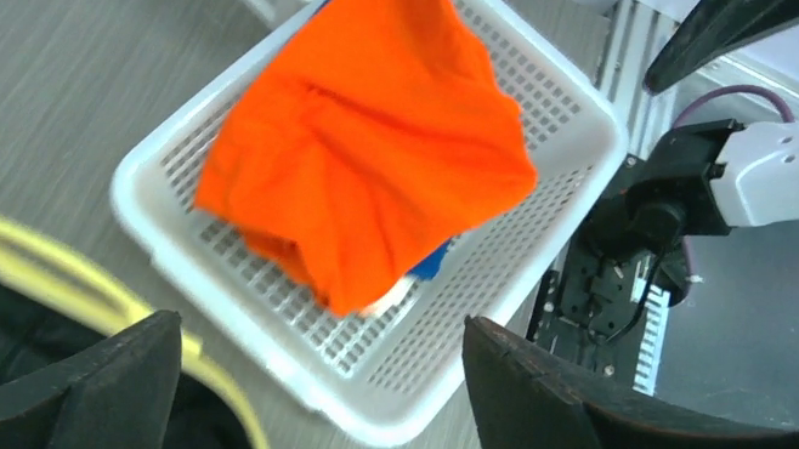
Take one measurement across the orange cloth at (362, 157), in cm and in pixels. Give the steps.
Real span ≈ 16.8 cm
Opposite edges: (284, 48), (429, 251)
Span in the image = √((429 - 284)² + (251 - 48)²) = 249 px
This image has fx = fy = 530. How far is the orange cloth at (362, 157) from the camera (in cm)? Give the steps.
Distance from the camera = focal length × real span / span in the image = 530 × 16.8 / 249 = 35.8 cm
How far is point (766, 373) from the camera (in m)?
0.523
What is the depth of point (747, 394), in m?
0.512
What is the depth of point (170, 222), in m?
0.418
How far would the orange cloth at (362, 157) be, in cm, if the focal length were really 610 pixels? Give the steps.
Distance from the camera = focal length × real span / span in the image = 610 × 16.8 / 249 = 41.2 cm
